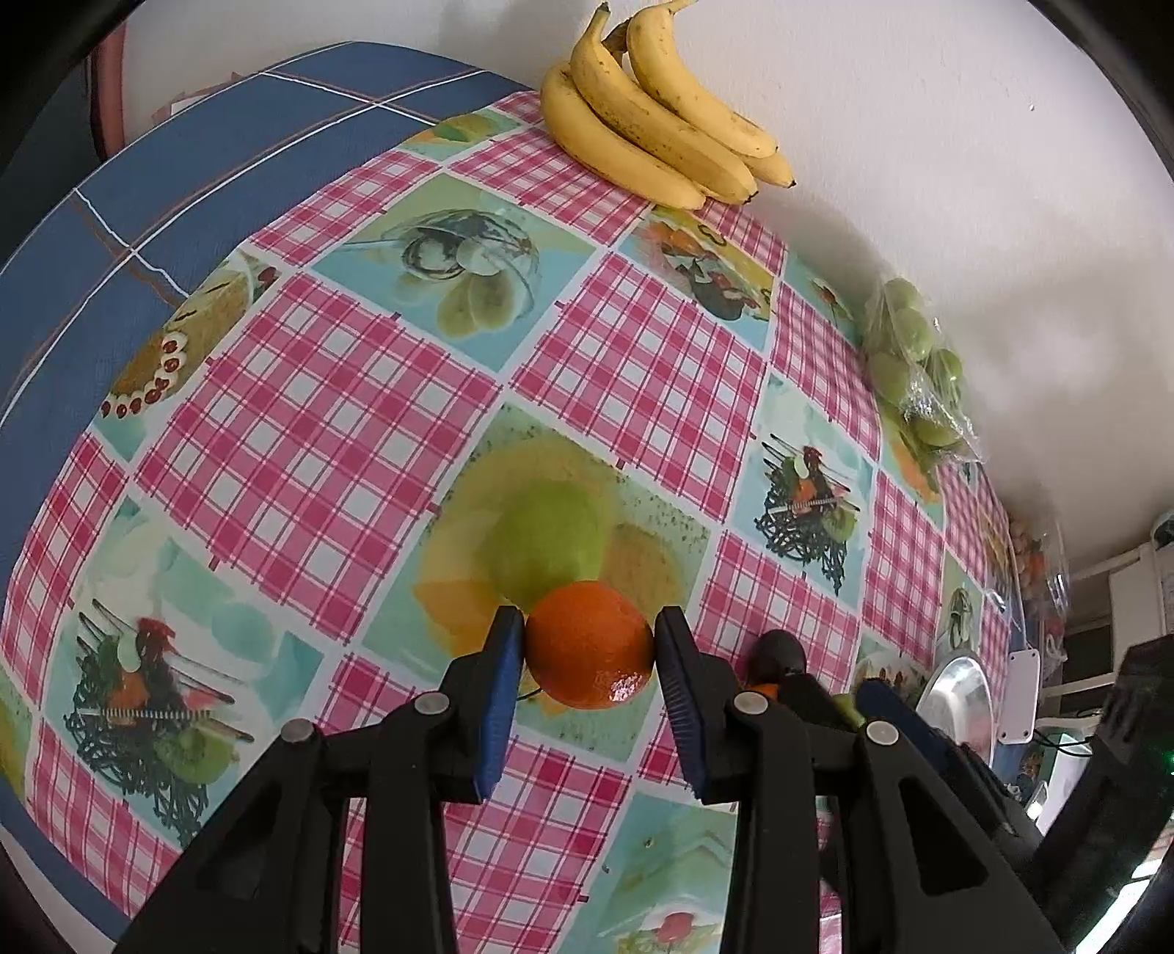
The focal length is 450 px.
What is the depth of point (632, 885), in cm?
14.1
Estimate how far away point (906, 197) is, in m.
0.26
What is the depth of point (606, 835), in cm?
14.6
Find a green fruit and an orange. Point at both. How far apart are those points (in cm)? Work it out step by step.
Green fruit: at (546, 542), depth: about 14.1 cm
Orange: at (588, 657), depth: about 10.7 cm
Gap in the image plane: about 2.9 cm
Depth gap = 14.1 - 10.7 = 3.4 cm
Distance = sqrt(gap in the image plane^2 + depth gap^2) = sqrt(2.9^2 + 3.4^2) = 4.5 cm
